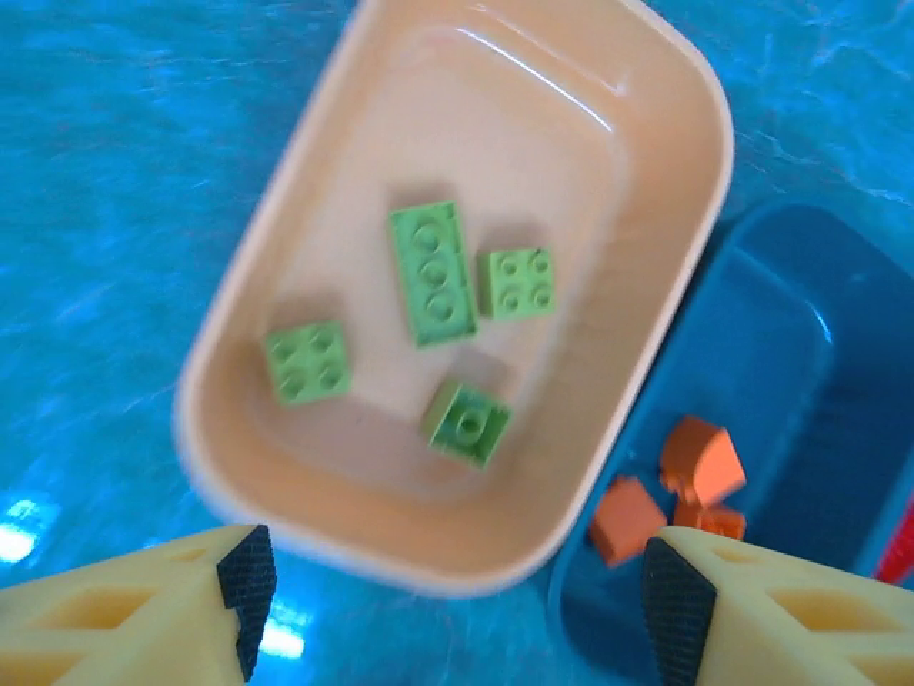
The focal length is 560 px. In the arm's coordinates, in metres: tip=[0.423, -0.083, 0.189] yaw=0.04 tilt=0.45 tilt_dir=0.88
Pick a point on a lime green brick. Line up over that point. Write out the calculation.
Lime green brick: at (516, 277)
Where the gripper would land: (347, 384)
Offset right in the image ≈ 0.080 m
Offset up in the image ≈ 0.045 m
Image right, in the arm's axes = (cos(yaw), sin(yaw)) = (cos(0.04), sin(0.04)) = (0.999, 0.040)
Image up, in the arm's axes = (-sin(yaw), cos(yaw)) = (-0.040, 0.999)
Move = offset right × image right + offset up × image up = 0.080 × (0.999, 0.040) + 0.045 × (-0.040, 0.999) = (0.078, 0.048) m
Target = tip + move = (0.423, -0.083) + (0.078, 0.048) = (0.501, -0.035) m
Length of the move = √(0.078² + 0.048²) = 0.092 m
Lined up to begin with (within 0.02 m)? 0.092 ≥ 0.02, so no
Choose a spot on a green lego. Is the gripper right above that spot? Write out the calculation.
Green lego: at (426, 232)
Where the gripper would land: (347, 384)
Offset right in the image ≈ 0.040 m
Offset up in the image ≈ 0.066 m
Image right, in the arm's axes = (cos(yaw), sin(yaw)) = (cos(0.04), sin(0.04)) = (0.999, 0.040)
Image up, in the arm's axes = (-sin(yaw), cos(yaw)) = (-0.040, 0.999)
Move = offset right × image right + offset up × image up = 0.040 × (0.999, 0.040) + 0.066 × (-0.040, 0.999) = (0.037, 0.068) m
Target = tip + move = (0.423, -0.083) + (0.037, 0.068) = (0.460, -0.015) m
Length of the move = √(0.037² + 0.068²) = 0.077 m
Lined up (within 0.02 m)? 0.077 ≥ 0.02, so no
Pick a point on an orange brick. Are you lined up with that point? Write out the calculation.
Orange brick: at (630, 518)
Where the gripper would land: (347, 384)
Offset right in the image ≈ 0.142 m
Offset up in the image ≈ -0.080 m
Image right, in the arm's axes = (cos(yaw), sin(yaw)) = (cos(0.04), sin(0.04)) = (0.999, 0.040)
Image up, in the arm's axes = (-sin(yaw), cos(yaw)) = (-0.040, 0.999)
Move = offset right × image right + offset up × image up = 0.142 × (0.999, 0.040) + (-0.080) × (-0.040, 0.999) = (0.145, -0.074) m
Target = tip + move = (0.423, -0.083) + (0.145, -0.074) = (0.568, -0.157) m
Length of the move = √(0.145² + (-0.074)²) = 0.163 m
Lined up (within 0.02 m)? 0.163 ≥ 0.02, so no
